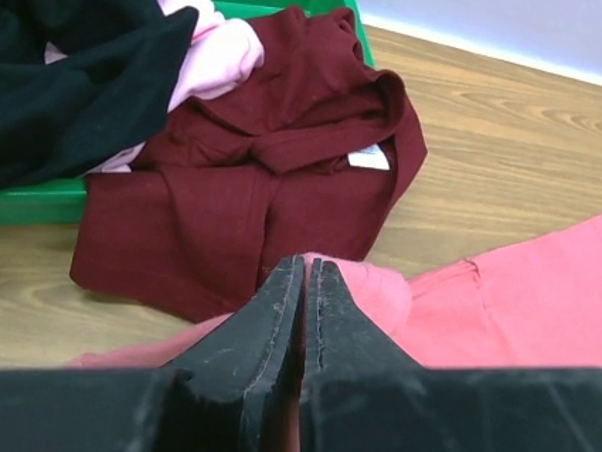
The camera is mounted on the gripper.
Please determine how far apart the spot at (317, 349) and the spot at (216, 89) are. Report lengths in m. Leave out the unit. 0.31
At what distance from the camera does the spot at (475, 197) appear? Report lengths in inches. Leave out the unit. 18
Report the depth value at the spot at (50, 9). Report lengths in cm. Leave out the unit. 32
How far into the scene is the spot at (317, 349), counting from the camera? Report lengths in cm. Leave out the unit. 9
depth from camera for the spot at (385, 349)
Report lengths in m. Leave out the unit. 0.09
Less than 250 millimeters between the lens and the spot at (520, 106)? No.
